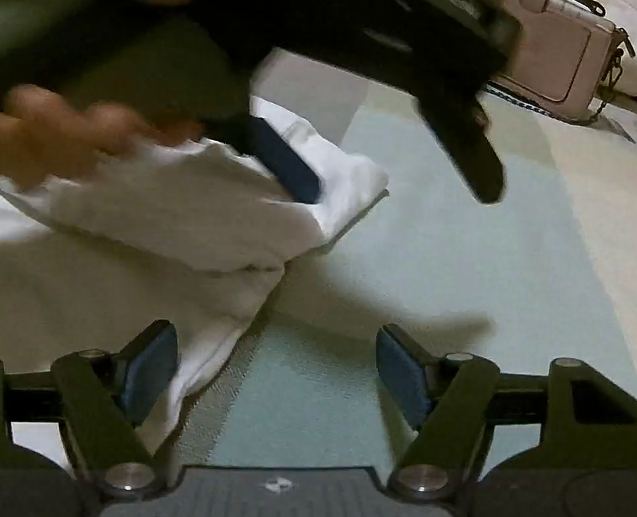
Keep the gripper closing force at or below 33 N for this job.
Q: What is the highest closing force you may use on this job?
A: 33 N
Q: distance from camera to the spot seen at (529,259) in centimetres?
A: About 25.9 cm.
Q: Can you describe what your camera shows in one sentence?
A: A white cloth lies on a pale green, grey and cream checked fabric, with a hand and a second dark gripper above it, my own gripper jaws at the bottom, and a pinkish bag in the top right corner.
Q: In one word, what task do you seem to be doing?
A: Folding
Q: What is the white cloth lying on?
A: A checked fabric surface
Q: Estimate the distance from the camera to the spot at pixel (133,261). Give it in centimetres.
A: Looks like 18.7 cm.
